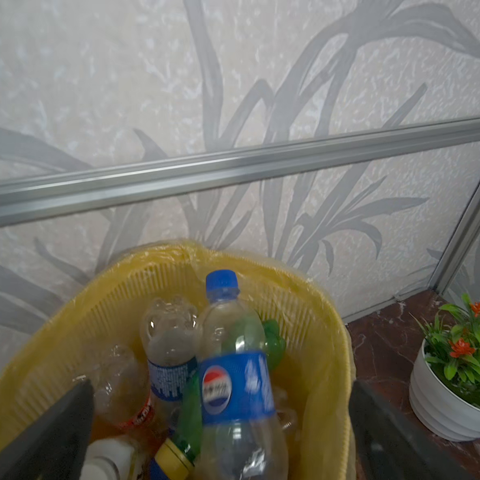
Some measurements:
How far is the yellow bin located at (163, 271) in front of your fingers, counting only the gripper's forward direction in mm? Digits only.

231

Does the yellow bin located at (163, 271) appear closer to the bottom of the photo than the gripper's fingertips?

no

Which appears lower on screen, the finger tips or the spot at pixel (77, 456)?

the spot at pixel (77, 456)

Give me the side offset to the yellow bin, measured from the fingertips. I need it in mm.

left: 68

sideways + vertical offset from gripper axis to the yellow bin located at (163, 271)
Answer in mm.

left: 68 and down: 96

